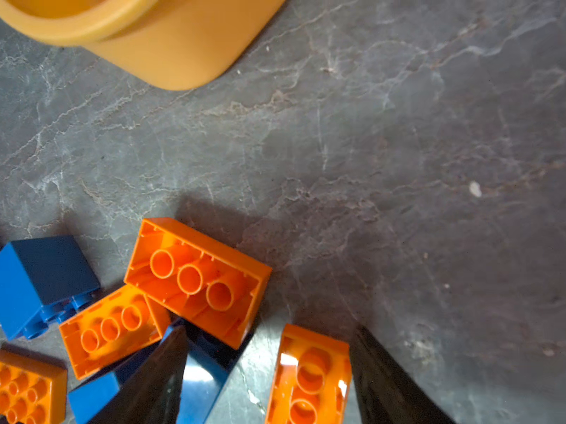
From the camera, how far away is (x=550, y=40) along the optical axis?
10.0 cm

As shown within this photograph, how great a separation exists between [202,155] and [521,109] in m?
0.14

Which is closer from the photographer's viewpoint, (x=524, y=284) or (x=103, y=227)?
(x=524, y=284)

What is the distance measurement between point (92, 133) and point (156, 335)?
0.12m

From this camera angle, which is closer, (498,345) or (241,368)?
(498,345)

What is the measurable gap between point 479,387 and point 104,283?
19.8 cm

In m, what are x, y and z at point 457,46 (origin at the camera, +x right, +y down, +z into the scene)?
(0.074, -0.066, 0.106)

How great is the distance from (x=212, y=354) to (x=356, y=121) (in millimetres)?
117

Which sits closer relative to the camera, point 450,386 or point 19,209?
point 450,386

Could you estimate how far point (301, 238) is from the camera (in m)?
0.12

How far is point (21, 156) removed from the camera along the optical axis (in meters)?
0.15

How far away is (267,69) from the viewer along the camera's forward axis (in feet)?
0.40

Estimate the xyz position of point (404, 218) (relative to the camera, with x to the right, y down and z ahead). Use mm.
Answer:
(54, 3, 111)

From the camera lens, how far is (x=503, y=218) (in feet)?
0.34

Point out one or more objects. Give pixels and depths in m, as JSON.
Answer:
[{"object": "upturned orange brick", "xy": [310, 375], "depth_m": 0.110}]

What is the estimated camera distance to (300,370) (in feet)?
0.36

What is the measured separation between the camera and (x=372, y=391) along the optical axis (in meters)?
0.08

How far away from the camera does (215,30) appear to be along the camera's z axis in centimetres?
8.9
